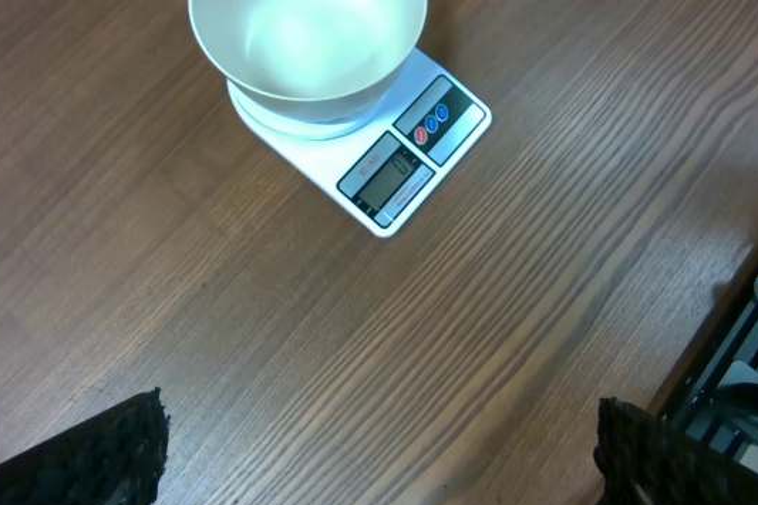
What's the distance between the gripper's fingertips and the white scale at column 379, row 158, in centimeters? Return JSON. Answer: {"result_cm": 31.2}
